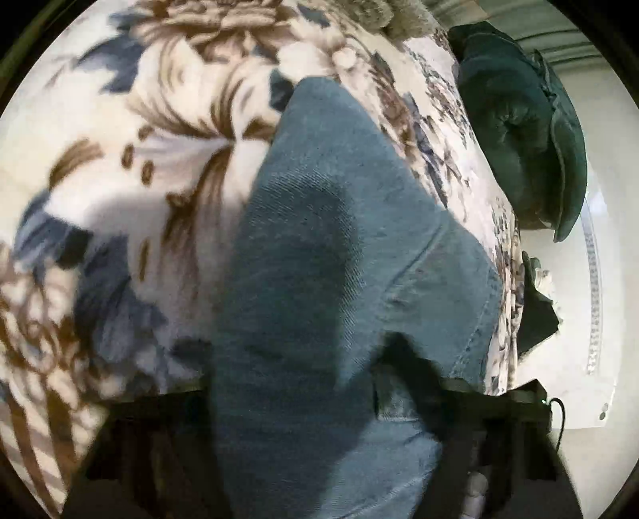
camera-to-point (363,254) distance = 5.0 inches
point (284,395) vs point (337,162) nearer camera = point (284,395)
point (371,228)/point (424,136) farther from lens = point (424,136)
